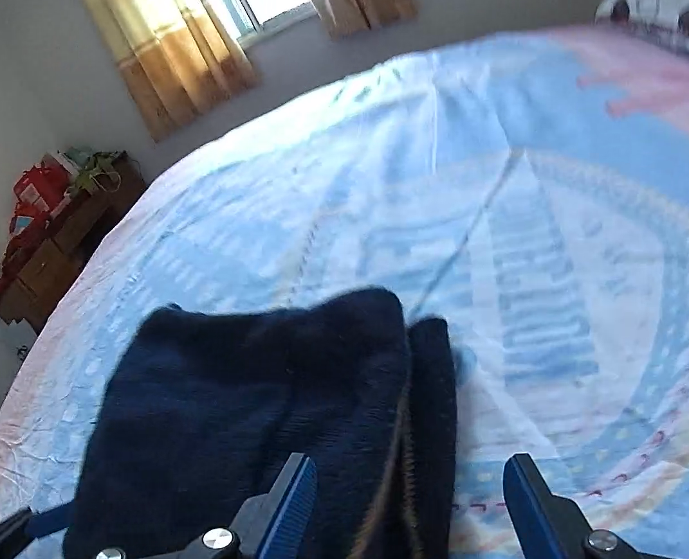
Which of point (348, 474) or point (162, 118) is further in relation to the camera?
point (162, 118)

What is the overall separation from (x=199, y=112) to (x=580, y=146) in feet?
6.961

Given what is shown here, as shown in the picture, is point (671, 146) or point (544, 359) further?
point (671, 146)

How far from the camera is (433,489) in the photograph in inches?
5.31

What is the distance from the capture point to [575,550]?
0.181 ft

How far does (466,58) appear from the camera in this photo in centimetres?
74.4

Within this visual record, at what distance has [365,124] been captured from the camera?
1.907 ft

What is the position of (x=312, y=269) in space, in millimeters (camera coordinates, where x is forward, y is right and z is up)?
(334, -27, 9)

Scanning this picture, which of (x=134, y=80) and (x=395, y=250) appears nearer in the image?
(x=395, y=250)

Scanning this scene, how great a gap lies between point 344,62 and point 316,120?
1.270 metres

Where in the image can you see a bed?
(628, 225)

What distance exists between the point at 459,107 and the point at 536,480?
1.652 feet

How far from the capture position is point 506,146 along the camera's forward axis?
35.4 centimetres

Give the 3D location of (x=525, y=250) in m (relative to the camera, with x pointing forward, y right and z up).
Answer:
(0.239, 0.116, 0.023)

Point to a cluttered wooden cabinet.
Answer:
(56, 244)

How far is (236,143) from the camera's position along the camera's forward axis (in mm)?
959

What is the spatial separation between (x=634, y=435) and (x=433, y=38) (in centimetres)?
195.4

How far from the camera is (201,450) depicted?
154 mm

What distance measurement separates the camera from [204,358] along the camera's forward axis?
204 millimetres
